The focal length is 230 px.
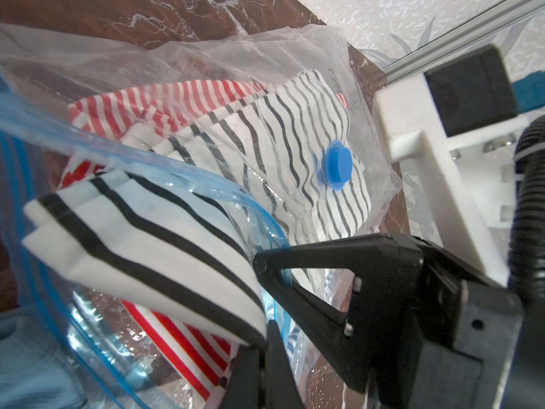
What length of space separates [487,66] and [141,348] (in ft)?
0.748

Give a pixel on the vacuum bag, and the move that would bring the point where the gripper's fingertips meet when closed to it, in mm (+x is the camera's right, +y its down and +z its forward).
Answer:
(218, 46), offset (-48, -194, 125)

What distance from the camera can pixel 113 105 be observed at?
0.137 metres

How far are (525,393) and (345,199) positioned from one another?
0.223 meters

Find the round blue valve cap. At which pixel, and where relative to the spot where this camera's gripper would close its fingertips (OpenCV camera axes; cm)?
(336, 169), offset (7.8, -8.8, 17.7)

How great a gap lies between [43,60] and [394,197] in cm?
54.8

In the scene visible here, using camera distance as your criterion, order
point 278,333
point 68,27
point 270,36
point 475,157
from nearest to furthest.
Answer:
point 278,333, point 475,157, point 68,27, point 270,36

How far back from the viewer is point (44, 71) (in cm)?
12.9

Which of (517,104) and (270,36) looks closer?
(517,104)

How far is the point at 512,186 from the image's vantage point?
0.337 feet

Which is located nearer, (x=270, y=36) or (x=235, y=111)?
(x=235, y=111)

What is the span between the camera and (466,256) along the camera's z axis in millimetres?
98

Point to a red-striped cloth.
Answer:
(165, 103)

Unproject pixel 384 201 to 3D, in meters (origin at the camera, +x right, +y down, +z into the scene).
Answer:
(0.214, -0.006, 0.456)

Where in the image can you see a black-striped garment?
[153,254]

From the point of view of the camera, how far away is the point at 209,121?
0.593 feet

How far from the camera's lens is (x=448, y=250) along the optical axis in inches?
4.47

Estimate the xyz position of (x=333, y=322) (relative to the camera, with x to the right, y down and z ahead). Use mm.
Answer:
(33, 61, 130)

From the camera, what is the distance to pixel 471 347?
0.071 metres

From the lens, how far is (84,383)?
0.124 m

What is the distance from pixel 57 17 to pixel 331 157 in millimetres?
254
